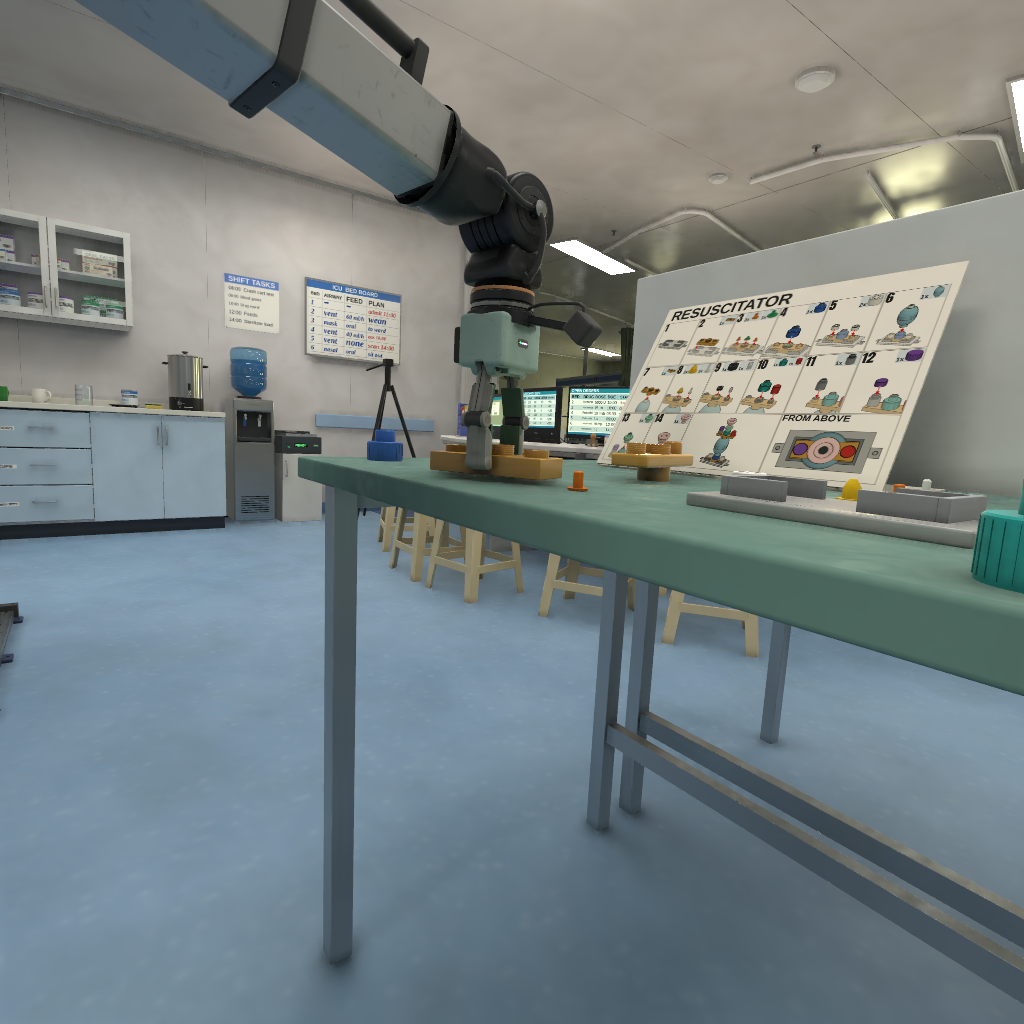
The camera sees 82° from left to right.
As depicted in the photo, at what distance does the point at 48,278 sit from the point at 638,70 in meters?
3.854

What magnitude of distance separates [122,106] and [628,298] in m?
6.466

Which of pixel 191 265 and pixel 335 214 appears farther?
pixel 335 214

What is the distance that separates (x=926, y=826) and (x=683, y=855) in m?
0.594

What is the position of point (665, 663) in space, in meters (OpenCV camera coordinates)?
(0.571, 0.564, 2.193)

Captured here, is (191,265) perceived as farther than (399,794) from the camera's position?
Yes

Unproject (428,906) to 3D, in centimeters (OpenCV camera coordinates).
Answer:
(-14.6, 68.9, 103.0)

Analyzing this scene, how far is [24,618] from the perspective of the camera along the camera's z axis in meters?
2.338

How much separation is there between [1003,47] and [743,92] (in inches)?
48.06

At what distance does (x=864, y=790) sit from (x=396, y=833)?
1.124 metres

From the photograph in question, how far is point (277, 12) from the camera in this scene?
365 millimetres

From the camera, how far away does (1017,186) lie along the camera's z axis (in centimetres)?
439.2

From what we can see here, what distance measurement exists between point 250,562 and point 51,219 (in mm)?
2621

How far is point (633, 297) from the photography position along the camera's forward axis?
8.644 m

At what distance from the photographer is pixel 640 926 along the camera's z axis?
1.009 meters

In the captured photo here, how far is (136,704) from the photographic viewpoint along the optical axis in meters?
1.692

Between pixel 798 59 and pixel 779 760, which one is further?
pixel 798 59

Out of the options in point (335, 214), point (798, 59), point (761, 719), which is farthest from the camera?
point (335, 214)

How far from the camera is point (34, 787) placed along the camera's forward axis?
4.267ft

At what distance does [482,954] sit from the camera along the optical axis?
941 millimetres

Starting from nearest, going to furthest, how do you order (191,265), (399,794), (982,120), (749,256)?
1. (749,256)
2. (399,794)
3. (982,120)
4. (191,265)

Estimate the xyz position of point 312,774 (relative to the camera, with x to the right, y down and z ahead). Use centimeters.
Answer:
(-47.3, 62.3, 139.8)

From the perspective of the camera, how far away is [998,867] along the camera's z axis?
3.922 feet
